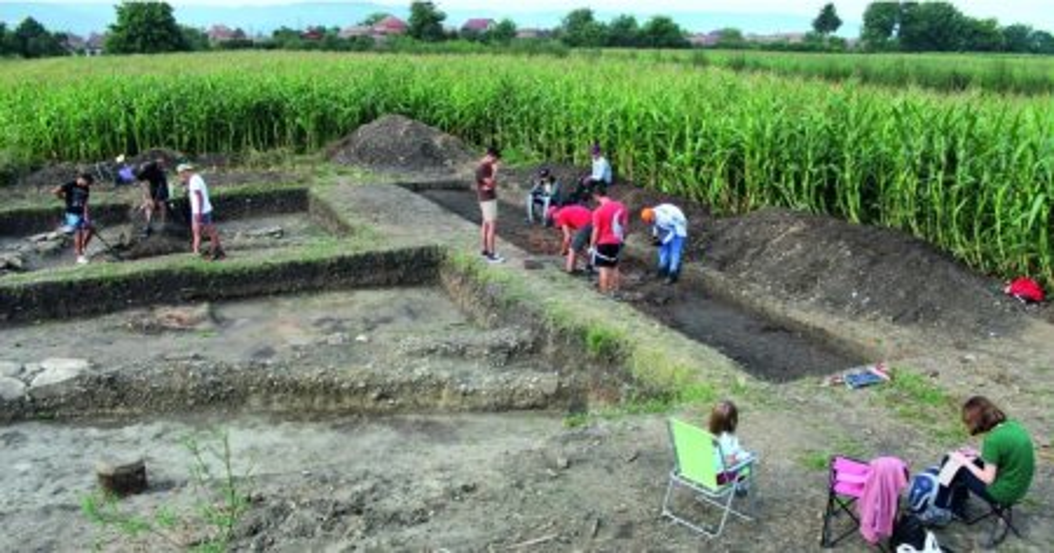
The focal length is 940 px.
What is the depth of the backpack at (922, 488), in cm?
707.0
